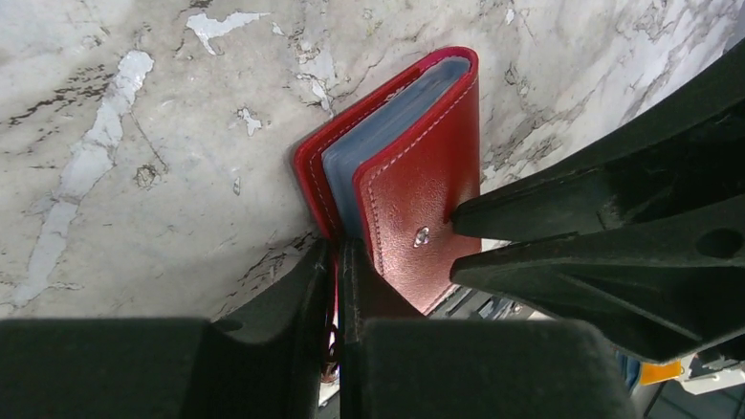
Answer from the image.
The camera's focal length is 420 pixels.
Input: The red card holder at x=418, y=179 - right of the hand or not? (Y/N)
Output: Y.
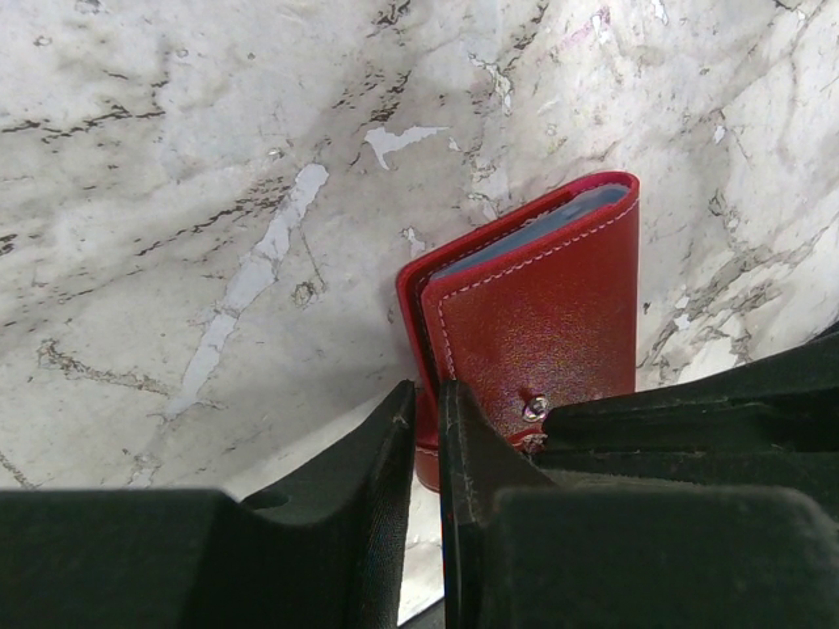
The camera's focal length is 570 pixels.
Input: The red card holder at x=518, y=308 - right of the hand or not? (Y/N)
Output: Y.
